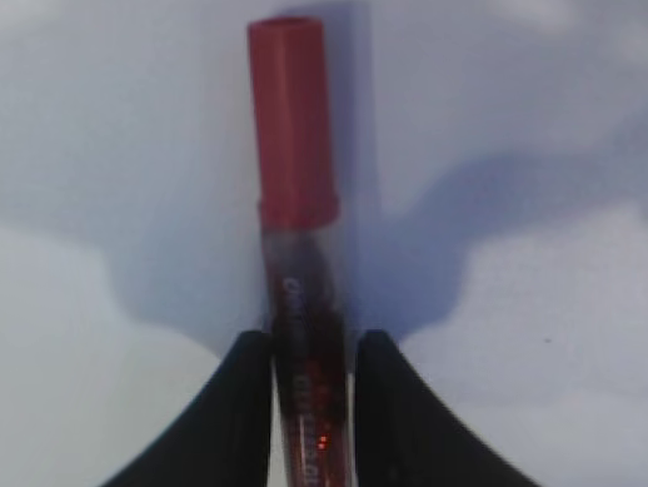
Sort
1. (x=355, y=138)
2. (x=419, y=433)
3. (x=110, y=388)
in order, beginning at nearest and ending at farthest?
(x=419, y=433) → (x=355, y=138) → (x=110, y=388)

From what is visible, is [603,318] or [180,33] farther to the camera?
[603,318]

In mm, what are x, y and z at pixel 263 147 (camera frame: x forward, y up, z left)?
(97, 15, 10)

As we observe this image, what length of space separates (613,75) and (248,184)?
0.206 ft

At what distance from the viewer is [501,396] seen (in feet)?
0.430

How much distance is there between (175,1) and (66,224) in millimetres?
45

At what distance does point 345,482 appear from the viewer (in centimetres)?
12.5

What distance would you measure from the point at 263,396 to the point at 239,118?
4.6cm

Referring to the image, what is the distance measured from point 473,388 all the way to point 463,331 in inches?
0.57

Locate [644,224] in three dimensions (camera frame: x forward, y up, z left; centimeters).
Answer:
(11.3, 0.3, -5.7)

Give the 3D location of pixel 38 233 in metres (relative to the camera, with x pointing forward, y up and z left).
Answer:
(0.111, 0.002, 0.052)

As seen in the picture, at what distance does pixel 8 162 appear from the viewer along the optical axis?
0.105 meters

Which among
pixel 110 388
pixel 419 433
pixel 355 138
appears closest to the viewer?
pixel 419 433

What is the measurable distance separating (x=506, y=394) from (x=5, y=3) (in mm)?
117

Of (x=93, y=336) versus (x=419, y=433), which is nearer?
(x=419, y=433)

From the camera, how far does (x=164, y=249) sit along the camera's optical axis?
0.113 metres

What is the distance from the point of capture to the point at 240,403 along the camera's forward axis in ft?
0.298

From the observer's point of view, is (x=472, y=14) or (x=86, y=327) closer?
(x=472, y=14)

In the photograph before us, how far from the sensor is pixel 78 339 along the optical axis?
12.2 centimetres

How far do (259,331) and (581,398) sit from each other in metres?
0.068

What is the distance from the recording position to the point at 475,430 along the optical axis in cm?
13.5

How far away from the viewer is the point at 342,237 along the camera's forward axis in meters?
0.111

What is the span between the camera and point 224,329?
0.400 ft
